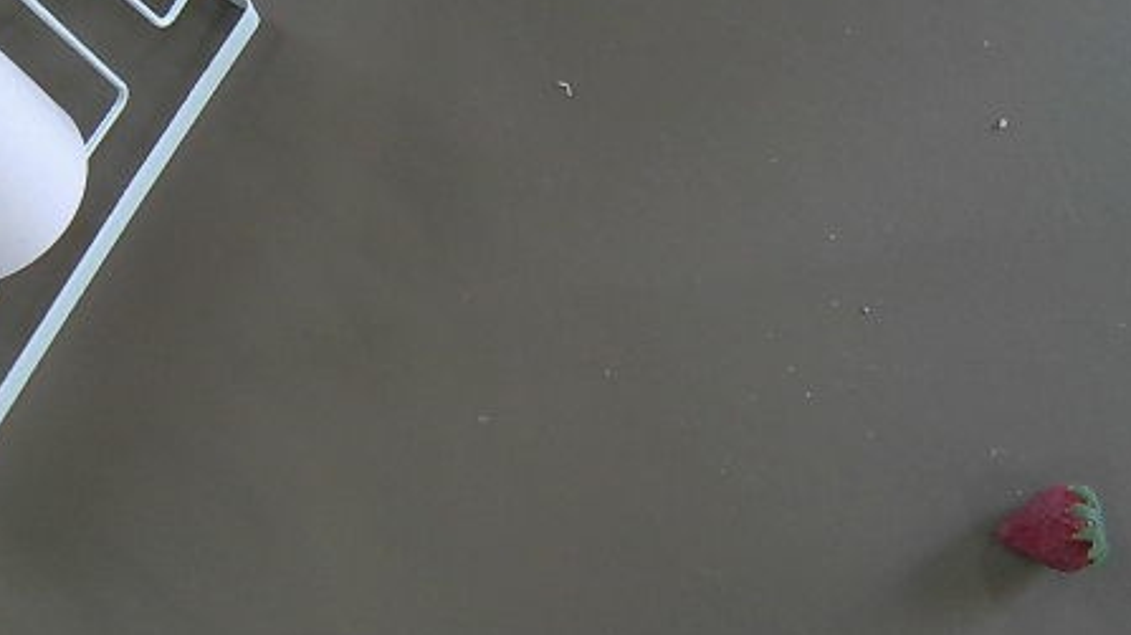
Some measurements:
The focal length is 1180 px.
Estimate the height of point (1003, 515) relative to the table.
Its height is 0.0 inches.
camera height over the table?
The camera is at 17.9 inches.
